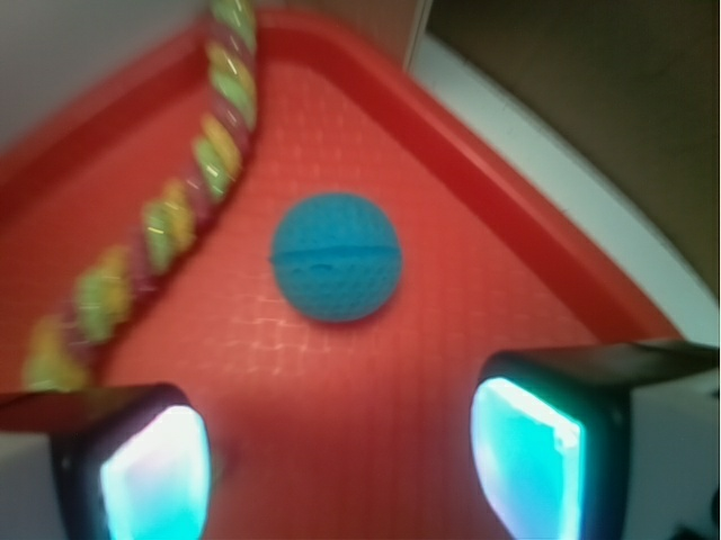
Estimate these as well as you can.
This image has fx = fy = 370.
Query: Does the camera see the blue ball located at (336, 257) from a shorter distance than the surface at (127, 323)? Reply YES or NO.
Result: YES
Query: how far is it the surface at (384, 505) to the blue ball located at (336, 257)
In centimeters, please. Leave out the unit.
Result: 8.5
Query: Find the distance between the surface at (302, 396) and the camera. In centimeters, please. Leave out the unit.
Result: 12.7
Query: Is the surface at (377, 68) located more distant from the camera compared to the surface at (384, 505)? Reply YES or NO.
Result: YES
Query: Which is closer: the surface at (220, 243), the surface at (569, 145)?
Result: surface at (220, 243)
Query: how far the surface at (541, 217) from the surface at (127, 323)
In centimeters, please. Leave out the unit.
Result: 15.2
